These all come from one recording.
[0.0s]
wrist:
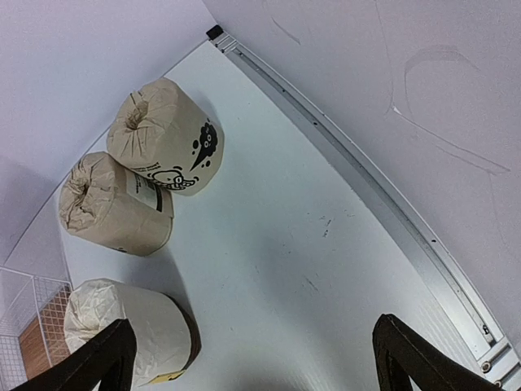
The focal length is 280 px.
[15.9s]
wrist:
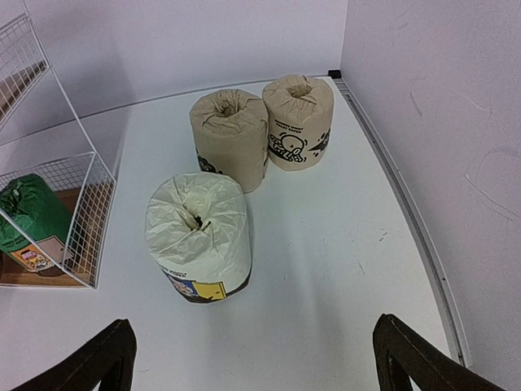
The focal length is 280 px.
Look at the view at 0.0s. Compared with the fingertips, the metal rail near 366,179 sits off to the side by 12.9 cm to the right.
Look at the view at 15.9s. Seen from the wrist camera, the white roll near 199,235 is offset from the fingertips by 4.8 cm to the left.
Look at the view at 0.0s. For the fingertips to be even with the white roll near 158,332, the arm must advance 9.3 cm.
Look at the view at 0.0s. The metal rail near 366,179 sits 29.8 cm from the camera.
